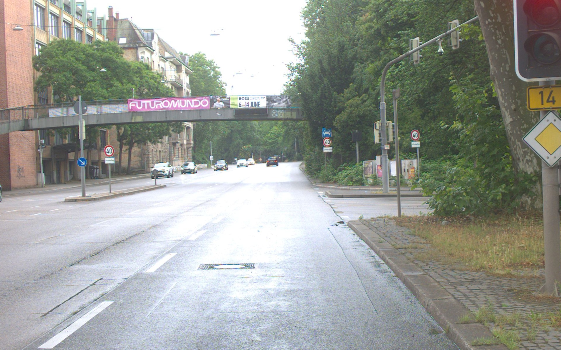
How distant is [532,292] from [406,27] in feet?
190

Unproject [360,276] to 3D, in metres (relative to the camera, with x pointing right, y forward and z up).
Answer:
(1.05, 13.14, -1.32)

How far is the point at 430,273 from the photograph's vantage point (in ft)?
39.6

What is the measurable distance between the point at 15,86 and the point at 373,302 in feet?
233

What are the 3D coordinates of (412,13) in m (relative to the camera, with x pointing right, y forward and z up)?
(7.47, 56.96, 9.08)

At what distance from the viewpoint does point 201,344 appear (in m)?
8.42

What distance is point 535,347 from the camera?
7.65 meters

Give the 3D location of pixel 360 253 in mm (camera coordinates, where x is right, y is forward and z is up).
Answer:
(1300, 16424, -1280)

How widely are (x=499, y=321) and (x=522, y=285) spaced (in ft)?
8.68

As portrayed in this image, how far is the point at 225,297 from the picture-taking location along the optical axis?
37.5 feet

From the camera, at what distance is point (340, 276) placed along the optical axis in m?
13.2

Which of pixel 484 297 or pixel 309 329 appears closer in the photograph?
pixel 309 329

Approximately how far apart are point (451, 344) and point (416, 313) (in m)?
1.58

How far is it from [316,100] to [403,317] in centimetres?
5501

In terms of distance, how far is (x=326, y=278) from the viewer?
13134mm

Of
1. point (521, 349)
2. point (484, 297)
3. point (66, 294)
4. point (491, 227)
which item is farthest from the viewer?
point (491, 227)

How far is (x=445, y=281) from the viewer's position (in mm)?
11608

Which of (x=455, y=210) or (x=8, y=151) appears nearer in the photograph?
(x=455, y=210)

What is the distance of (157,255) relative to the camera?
16.9 meters

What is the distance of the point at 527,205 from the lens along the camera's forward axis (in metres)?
21.5

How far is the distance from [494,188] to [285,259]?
896cm

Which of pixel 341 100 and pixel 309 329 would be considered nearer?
pixel 309 329

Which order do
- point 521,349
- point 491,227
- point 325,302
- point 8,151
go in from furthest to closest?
point 8,151 > point 491,227 > point 325,302 > point 521,349
